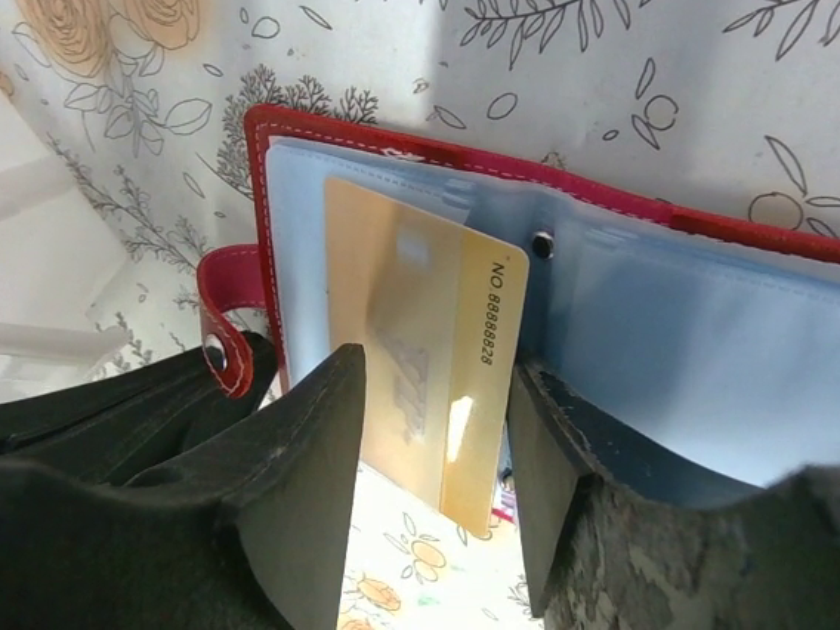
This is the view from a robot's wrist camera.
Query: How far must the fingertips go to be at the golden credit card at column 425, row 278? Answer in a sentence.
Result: The straight-line distance between the gripper tips and the golden credit card is 22 mm.
